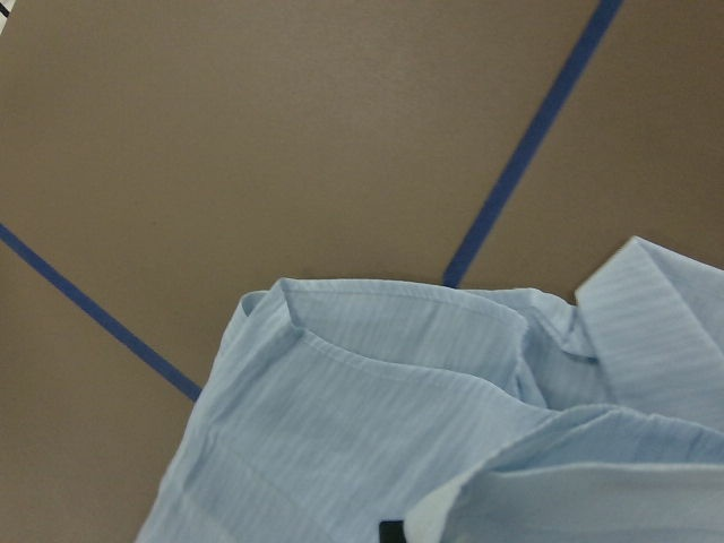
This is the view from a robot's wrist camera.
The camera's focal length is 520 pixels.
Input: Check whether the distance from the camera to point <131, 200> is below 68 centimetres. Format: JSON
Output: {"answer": true}
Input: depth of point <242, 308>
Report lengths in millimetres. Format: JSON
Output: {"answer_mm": 312}
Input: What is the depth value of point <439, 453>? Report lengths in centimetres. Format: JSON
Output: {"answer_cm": 26.4}
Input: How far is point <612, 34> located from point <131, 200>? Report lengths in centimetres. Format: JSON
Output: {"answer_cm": 30.0}
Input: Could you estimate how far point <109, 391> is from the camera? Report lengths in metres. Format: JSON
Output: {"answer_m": 0.343}
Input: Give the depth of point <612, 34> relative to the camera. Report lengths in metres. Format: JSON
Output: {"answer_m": 0.253}
